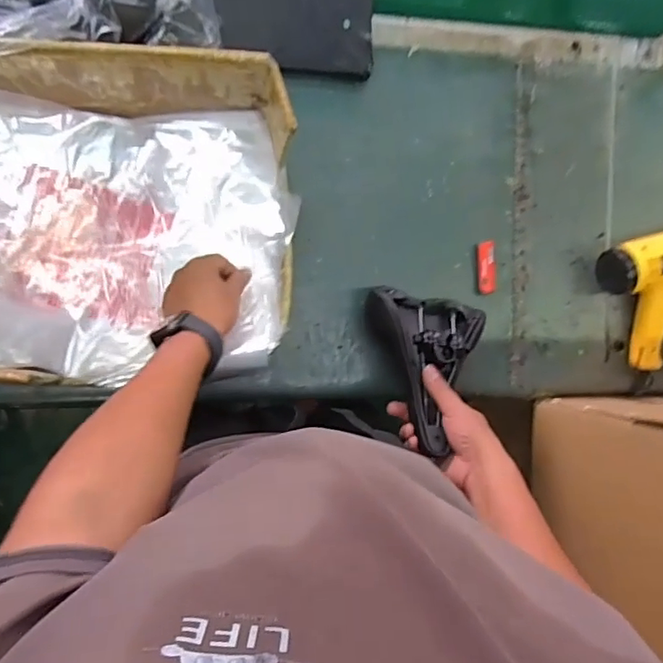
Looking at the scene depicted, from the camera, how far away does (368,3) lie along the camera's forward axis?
801 mm

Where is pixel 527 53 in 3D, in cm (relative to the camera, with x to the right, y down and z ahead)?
(27.9, -39.4, 83.8)

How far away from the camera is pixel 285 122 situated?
0.582 meters

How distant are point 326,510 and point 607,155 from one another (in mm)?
751

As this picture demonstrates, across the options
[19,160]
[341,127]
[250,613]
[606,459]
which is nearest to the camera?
[250,613]

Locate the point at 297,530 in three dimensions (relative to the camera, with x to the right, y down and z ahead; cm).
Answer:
(-2.0, 11.4, 31.2)

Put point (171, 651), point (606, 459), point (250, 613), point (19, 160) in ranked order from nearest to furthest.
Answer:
point (171, 651) < point (250, 613) < point (19, 160) < point (606, 459)

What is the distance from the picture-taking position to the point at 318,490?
1.189ft

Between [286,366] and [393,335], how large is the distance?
162 mm

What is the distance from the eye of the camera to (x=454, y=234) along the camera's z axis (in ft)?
2.739

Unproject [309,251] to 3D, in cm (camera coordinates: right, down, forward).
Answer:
(-3.2, -11.1, 80.8)

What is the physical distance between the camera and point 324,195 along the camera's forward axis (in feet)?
2.665

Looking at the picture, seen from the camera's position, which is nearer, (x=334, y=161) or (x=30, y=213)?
(x=30, y=213)

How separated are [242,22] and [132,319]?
398mm

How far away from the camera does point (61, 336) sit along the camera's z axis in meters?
0.654

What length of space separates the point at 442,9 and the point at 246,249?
897 mm

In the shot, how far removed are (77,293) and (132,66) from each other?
0.261 meters

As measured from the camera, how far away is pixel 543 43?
2.775 ft

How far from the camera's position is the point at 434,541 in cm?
32.0

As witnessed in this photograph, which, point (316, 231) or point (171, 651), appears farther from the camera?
point (316, 231)

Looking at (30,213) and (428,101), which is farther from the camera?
(428,101)

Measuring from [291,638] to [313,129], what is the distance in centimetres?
70.5

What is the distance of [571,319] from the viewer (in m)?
0.863
